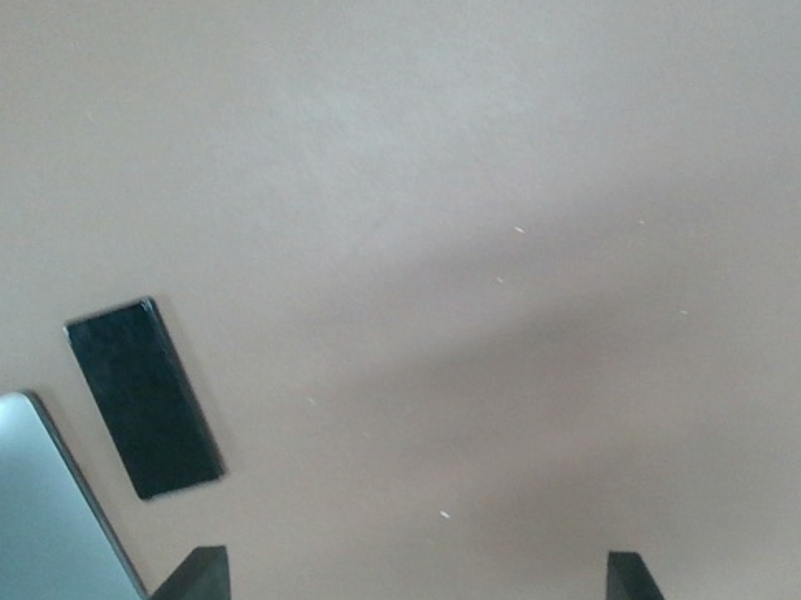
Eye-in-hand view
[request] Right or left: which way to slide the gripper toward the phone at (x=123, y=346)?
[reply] left
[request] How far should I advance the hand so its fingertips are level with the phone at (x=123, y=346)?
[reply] roughly 34.2 centimeters
